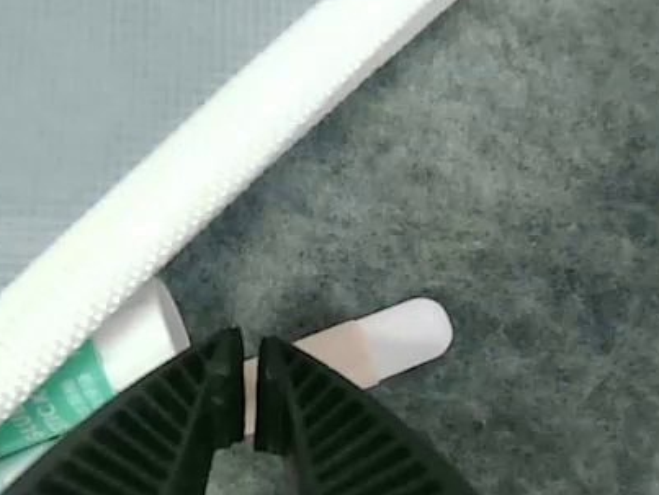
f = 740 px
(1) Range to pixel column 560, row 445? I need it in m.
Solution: 0.142 m
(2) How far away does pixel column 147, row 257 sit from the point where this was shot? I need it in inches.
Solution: 4.8 in
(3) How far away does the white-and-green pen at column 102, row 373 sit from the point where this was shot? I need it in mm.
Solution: 131 mm
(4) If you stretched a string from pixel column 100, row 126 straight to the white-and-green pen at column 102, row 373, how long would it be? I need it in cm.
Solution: 4.9 cm
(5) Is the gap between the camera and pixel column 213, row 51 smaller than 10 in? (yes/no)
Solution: yes
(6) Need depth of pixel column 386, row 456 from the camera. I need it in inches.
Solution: 3.9 in
